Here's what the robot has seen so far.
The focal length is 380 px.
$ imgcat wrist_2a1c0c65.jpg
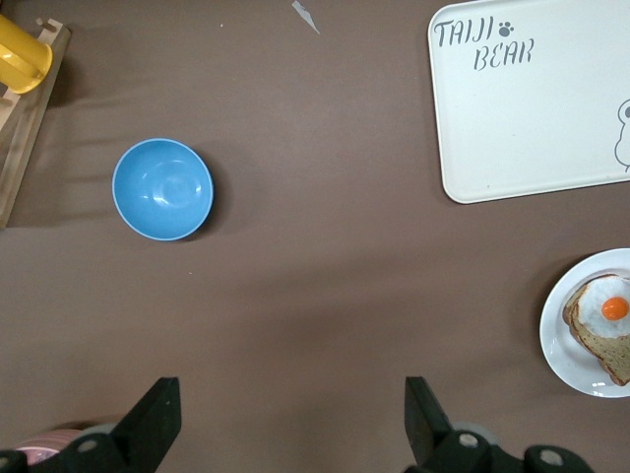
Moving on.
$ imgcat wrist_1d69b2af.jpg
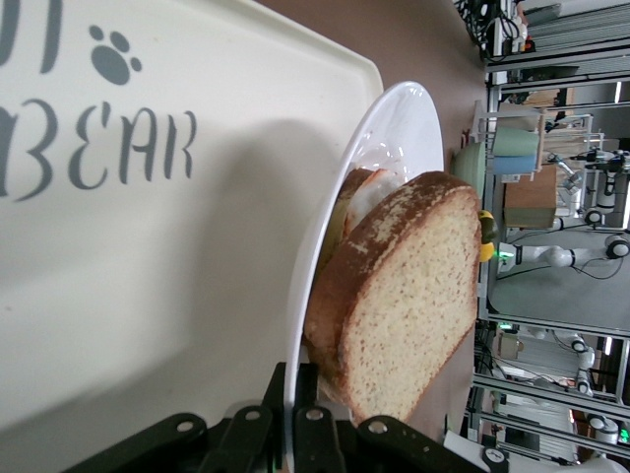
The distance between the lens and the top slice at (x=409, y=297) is 152 millimeters.
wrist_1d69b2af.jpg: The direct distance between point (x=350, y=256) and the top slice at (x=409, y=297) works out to 35 millimeters.
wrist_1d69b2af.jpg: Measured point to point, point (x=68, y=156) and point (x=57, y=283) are 43 millimeters apart.
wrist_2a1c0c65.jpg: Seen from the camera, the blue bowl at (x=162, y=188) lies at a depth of 552 millimeters.
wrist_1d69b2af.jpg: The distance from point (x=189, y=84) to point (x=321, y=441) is 155 millimeters.
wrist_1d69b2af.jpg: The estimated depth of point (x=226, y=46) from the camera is 192 millimeters.
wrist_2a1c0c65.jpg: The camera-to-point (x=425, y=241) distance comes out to 555 millimeters.
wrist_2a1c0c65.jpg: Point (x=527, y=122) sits 526 millimeters from the camera.
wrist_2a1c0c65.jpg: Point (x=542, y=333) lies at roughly 544 millimeters from the camera.
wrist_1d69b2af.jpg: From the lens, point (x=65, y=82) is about 127 millimeters away.
